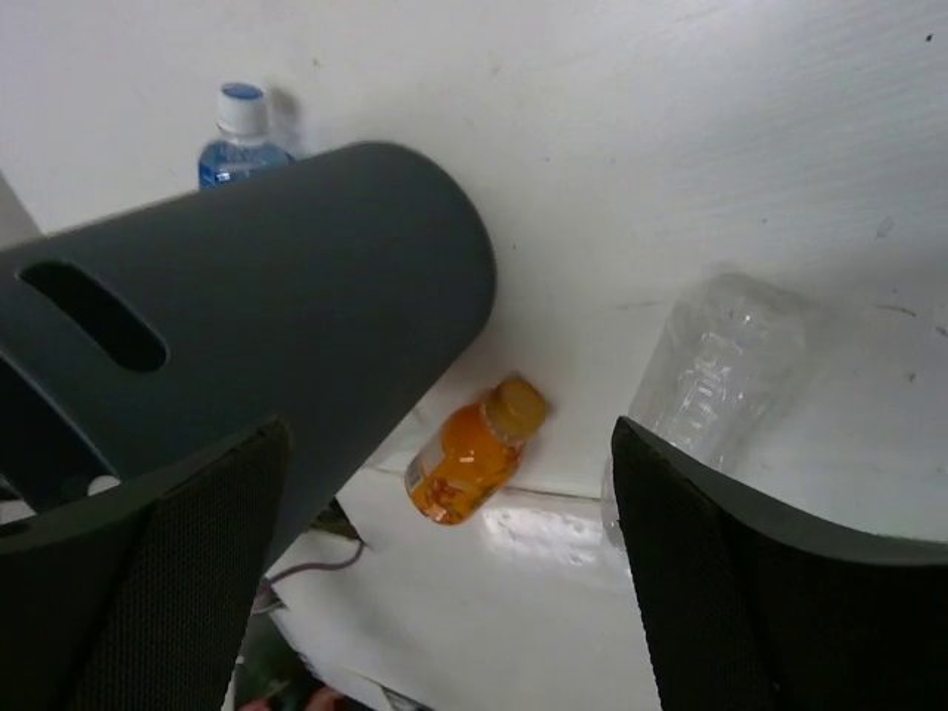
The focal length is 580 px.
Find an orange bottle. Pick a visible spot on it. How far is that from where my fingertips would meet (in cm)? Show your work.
Where the fingertips would meet: pixel (449, 429), depth ≈ 14.9 cm
Orange bottle: pixel (468, 459), depth ≈ 39.9 cm
Forward = object depth - fingertip depth = 39.9 - 14.9 = 25.0 cm
Right of the fingertips ≈ 0.2 cm
Down from the fingertips ≈ 4.9 cm
Distance = √(forward² + right² + down²) = √(25.0² + 0.2² + 4.9²) = 25.5 cm
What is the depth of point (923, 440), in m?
0.28
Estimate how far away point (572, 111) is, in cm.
29.2
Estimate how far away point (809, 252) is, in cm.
26.7
